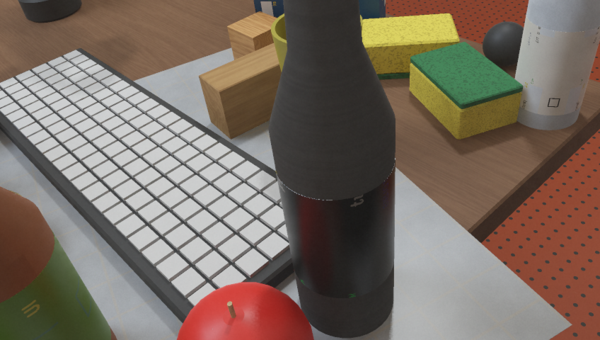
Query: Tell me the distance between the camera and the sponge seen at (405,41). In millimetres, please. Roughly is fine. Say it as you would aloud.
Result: five hundred five millimetres
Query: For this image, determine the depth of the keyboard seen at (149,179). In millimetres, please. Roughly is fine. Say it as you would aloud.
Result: four hundred twenty-four millimetres
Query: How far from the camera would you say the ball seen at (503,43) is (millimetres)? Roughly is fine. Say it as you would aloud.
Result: four hundred ninety-seven millimetres
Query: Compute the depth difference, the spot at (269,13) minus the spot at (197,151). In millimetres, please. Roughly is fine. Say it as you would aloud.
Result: one hundred thirty-six millimetres
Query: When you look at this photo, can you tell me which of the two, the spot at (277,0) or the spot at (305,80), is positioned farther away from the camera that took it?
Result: the spot at (277,0)
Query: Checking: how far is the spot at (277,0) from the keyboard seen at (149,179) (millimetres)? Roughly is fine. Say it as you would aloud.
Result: two hundred fifty-nine millimetres
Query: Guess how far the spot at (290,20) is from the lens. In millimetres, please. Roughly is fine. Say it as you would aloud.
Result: two hundred eight millimetres
